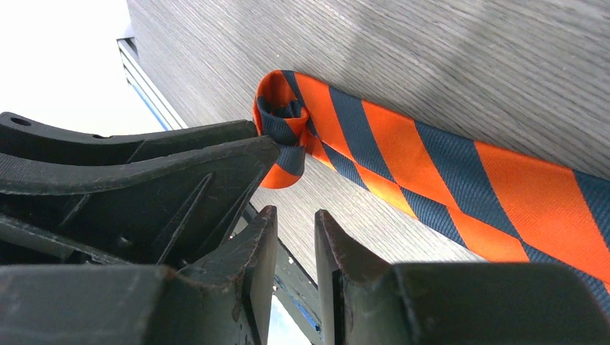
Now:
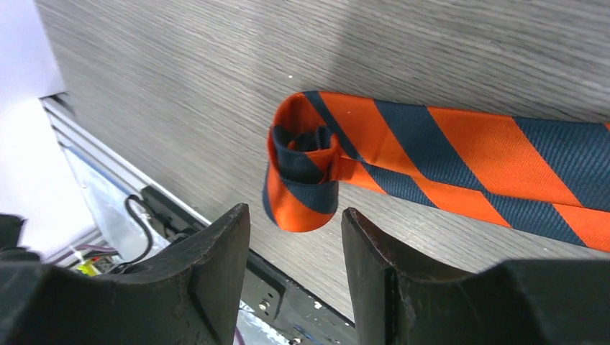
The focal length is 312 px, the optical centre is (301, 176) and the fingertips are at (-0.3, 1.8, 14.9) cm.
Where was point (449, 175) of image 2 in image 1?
[374, 165]
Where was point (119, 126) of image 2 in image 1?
[166, 74]
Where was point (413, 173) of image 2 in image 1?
[351, 158]
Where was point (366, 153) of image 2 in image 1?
[321, 132]
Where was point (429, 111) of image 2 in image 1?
[362, 105]
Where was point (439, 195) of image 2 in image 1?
[370, 181]
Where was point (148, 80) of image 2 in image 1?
[186, 39]
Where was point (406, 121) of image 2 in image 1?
[347, 110]
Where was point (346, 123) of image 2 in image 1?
[309, 102]
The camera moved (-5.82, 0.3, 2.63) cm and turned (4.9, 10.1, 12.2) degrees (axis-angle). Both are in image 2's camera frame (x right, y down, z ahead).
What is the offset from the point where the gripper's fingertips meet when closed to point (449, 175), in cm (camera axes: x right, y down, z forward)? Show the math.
In image 1: (374, 165)
Lens distortion: small
Without the rotation = (374, 165) rotated by (-4.9, -10.1, -12.2) degrees = (317, 182)
Parallax in x = 317 - 449 = -132 px
Pixels from centre = 317 - 301 = 16 px
Depth = (focal length · move right - pixels from centre · move ahead) / parallax = (312 · (-5.82) - 16 · 2.63) / (-132) = (-1815.84 - 42.08) / (-132) = -1857.92 / (-132) = 14.1 cm
Right of the camera = (x - centre x) · depth / focal length = (449 - 301) · 14.1 / 312 = 6.7 cm
Down from the camera = (y - centre y) · depth / focal length = (175 - 176) · 14.1 / 312 = 0.0 cm
Offset = (right, down, depth) - fingertips = (6.7, 0.0, 14.1) - (-0.3, 1.8, 14.9) = (7.0, -1.8, -0.8) cm
Would closing now pinch that exact spot? no
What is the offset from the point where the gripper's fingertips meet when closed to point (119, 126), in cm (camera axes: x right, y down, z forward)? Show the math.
In image 1: (166, 74)
Lens distortion: small
Without the rotation = (166, 74) rotated by (-4.9, -10.1, -12.2) degrees = (81, 133)
Parallax in x = 81 - 119 = -38 px
Pixels from centre = 81 - 301 = -220 px
Depth = (focal length · move right - pixels from centre · move ahead) / parallax = (312 · (-5.82) - (-220) · 2.63) / (-38) = (-1815.84 - (-578.6)) / (-38) = -1237.24 / (-38) = 32.6 cm
Right of the camera = (x - centre x) · depth / focal length = (119 - 301) · 32.6 / 312 = -19.0 cm
Down from the camera = (y - centre y) · depth / focal length = (126 - 176) · 32.6 / 312 = -5.2 cm
Offset = (right, down, depth) - fingertips = (-19.0, -5.2, 32.6) - (-0.3, 1.8, 14.9) = (-18.7, -7.0, 17.7) cm
Would closing now pinch that exact spot? no
